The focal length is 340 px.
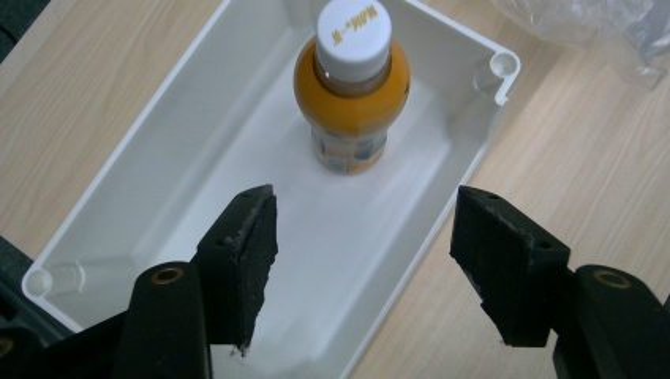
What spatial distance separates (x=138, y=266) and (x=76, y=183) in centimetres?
9.8

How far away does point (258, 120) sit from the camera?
30.4 cm

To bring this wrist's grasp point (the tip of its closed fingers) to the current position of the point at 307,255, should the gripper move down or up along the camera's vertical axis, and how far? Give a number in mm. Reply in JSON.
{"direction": "down", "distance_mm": 47}

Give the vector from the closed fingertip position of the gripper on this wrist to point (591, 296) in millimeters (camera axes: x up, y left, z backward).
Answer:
(-11, -36, 54)

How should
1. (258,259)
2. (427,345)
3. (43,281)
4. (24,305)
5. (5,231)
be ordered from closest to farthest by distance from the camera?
1. (258,259)
2. (43,281)
3. (427,345)
4. (5,231)
5. (24,305)

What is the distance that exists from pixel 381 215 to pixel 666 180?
23.6 centimetres

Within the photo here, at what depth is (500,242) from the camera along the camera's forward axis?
80mm

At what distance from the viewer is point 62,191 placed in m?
0.307

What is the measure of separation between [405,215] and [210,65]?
7.52 inches

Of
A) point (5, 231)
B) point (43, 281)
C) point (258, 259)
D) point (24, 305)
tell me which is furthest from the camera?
point (24, 305)

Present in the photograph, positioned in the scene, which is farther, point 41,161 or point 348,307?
point 41,161

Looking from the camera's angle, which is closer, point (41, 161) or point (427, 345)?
point (427, 345)

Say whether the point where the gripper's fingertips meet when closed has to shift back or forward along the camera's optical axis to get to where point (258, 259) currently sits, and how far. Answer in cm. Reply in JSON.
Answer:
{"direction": "back", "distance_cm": 3.0}

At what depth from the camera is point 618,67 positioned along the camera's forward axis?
21.6cm

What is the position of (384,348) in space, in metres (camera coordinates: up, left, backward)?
(-0.128, -0.040, -0.276)

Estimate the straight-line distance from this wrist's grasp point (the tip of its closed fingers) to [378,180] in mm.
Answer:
180

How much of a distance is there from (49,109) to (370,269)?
32.9 centimetres

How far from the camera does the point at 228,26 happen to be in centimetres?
24.4

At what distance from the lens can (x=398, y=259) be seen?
10.60 inches

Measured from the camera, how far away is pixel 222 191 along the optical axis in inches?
11.71

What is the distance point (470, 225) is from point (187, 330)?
7.3 cm

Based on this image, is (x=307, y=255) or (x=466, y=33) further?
(x=307, y=255)

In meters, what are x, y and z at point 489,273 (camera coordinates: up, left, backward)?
(-0.021, -0.038, -0.084)

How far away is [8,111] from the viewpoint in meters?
0.319

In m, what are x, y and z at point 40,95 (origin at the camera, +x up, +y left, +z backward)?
(0.089, 0.277, -0.319)

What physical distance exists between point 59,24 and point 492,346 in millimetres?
486

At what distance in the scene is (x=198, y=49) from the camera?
0.761ft
